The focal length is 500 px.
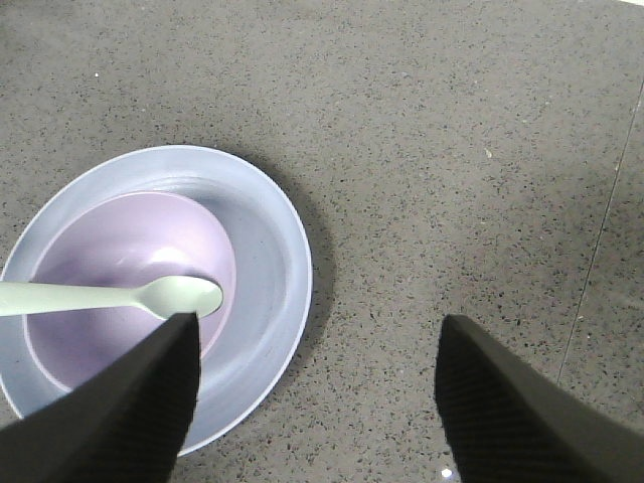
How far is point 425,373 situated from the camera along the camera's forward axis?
324mm

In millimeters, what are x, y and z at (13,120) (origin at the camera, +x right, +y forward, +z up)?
(-288, 469, 101)

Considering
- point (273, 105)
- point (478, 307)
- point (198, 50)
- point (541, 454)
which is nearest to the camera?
point (541, 454)

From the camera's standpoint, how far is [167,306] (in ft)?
1.10

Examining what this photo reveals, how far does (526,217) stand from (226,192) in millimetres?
224

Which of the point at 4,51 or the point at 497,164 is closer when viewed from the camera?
the point at 497,164

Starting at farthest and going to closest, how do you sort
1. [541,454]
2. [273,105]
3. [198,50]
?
[198,50] > [273,105] > [541,454]

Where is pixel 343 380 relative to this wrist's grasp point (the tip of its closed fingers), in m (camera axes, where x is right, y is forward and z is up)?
(0.014, 0.206, -0.070)

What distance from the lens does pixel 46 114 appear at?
467 mm

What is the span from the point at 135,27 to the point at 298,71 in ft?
0.61

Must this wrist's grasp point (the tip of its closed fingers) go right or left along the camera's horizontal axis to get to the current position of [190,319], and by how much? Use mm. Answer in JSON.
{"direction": "left", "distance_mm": 30}

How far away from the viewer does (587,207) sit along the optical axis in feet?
1.20

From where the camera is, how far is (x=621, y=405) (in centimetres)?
30.5

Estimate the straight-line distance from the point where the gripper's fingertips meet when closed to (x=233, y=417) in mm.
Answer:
208

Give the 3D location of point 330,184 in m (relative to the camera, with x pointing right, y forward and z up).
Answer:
(0.007, 0.395, 0.034)

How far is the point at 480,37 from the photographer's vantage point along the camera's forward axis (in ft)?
1.47

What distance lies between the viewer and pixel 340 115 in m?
0.42

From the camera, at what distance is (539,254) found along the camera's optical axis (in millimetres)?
352

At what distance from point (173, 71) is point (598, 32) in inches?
15.02

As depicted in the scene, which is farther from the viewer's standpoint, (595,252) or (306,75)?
(306,75)

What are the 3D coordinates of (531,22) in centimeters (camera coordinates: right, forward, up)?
(18.7, 44.9, 18.4)

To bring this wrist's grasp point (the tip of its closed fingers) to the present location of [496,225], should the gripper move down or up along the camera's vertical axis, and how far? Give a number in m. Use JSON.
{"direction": "up", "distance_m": 0.031}

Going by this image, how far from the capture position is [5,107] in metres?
0.48

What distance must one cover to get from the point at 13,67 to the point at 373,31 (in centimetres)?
36.0

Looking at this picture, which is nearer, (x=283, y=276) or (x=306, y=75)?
(x=283, y=276)

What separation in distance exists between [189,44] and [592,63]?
36.3cm

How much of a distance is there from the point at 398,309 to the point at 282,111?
203mm
